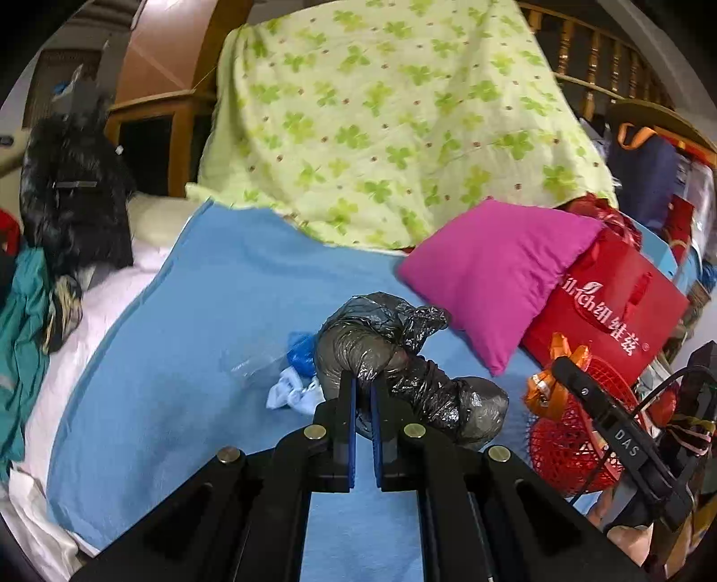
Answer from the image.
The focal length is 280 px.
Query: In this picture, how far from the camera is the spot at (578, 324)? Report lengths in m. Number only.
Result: 0.424
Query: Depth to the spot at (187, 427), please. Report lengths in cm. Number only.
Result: 26.2
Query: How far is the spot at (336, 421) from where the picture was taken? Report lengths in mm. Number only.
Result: 84
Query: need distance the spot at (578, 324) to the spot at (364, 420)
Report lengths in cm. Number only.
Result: 53.7
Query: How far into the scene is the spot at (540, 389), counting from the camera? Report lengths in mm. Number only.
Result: 174
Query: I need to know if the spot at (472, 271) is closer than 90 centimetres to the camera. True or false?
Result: true
